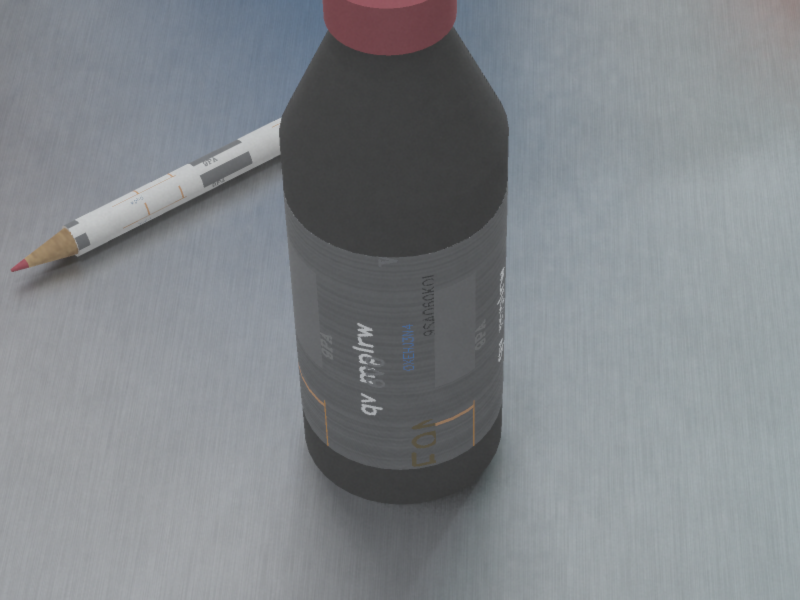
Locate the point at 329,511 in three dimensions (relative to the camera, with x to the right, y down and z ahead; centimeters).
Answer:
(-1.9, 5.6, 54.3)

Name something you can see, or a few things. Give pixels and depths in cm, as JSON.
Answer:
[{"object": "bottle", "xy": [397, 251], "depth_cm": 47.4}]

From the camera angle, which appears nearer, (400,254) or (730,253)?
(400,254)

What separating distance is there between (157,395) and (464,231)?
134mm

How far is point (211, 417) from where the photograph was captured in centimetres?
56.6

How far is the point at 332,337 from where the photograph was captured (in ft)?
1.652

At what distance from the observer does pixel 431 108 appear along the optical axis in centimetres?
45.7

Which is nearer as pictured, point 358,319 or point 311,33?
point 358,319

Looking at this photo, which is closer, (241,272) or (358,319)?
(358,319)

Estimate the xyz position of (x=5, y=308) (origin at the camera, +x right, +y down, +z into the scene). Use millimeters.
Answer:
(-116, 2, 597)

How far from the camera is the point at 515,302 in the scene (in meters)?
0.594

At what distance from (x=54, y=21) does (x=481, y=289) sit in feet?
0.825

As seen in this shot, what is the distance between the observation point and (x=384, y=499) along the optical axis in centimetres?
54.3

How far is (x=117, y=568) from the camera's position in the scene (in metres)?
0.532

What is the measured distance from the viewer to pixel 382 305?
48.8cm

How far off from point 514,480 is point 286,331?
0.277 feet

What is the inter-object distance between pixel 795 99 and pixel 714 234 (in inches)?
2.70

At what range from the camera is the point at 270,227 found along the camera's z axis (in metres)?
0.617
